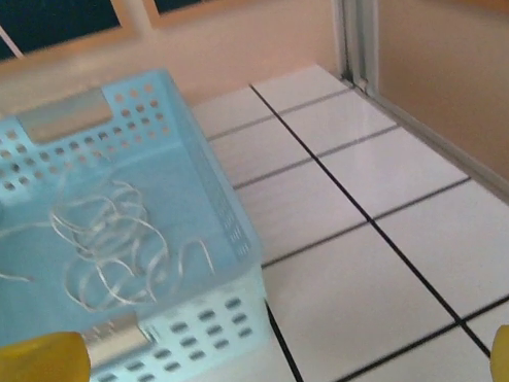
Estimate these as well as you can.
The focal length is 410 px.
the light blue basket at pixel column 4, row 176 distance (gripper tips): 40 cm
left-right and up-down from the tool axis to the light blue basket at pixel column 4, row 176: 27 cm left, 8 cm down
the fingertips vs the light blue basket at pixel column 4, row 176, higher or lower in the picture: lower
